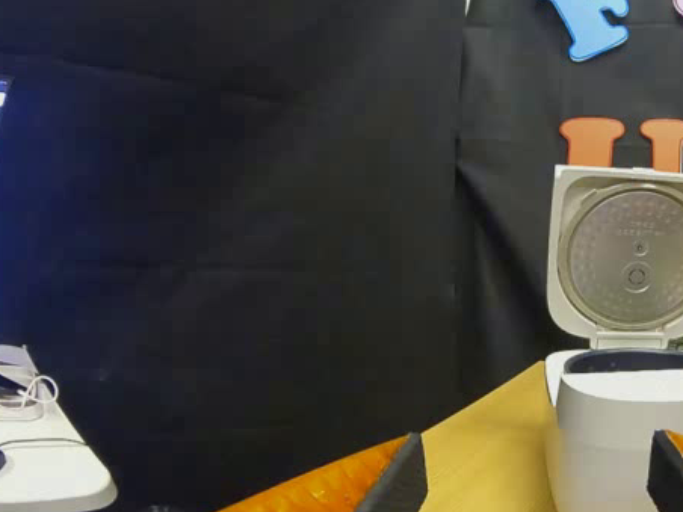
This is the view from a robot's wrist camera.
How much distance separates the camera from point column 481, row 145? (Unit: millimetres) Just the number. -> 1146
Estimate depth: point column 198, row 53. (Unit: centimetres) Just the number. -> 77.1
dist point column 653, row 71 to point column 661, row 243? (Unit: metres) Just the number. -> 0.754
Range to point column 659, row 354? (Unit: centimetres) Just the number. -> 49.1
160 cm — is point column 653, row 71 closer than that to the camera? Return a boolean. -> True
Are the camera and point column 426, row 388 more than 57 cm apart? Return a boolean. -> True
